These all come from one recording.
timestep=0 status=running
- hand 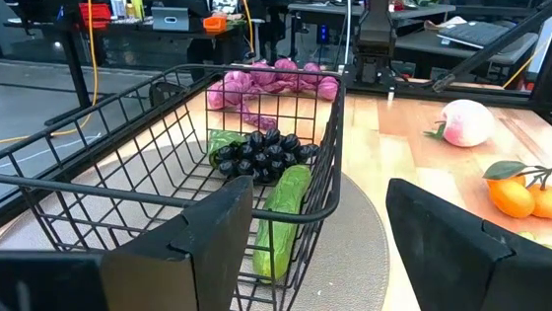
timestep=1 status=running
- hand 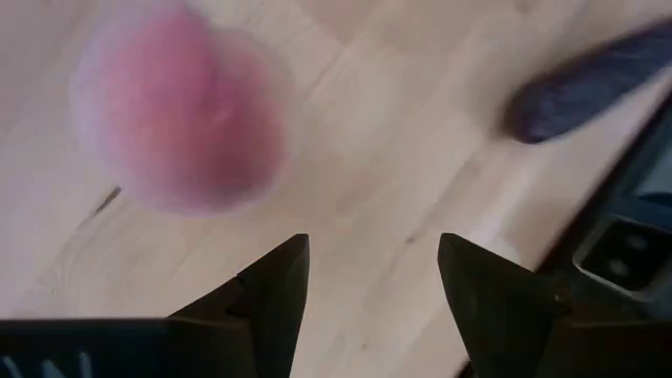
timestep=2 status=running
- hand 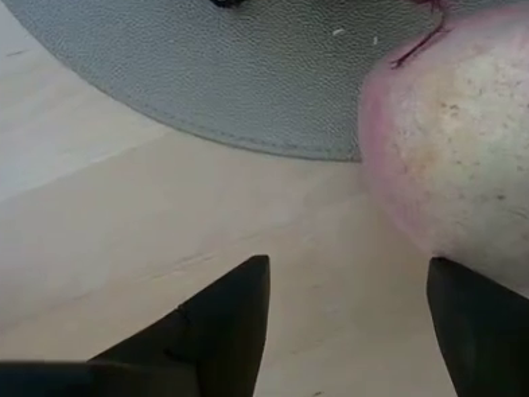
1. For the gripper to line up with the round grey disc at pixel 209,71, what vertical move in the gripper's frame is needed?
up 4.4 centimetres
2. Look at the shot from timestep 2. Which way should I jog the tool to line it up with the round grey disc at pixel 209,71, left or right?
left
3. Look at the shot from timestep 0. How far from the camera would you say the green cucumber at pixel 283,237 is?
approx. 29.2 centimetres
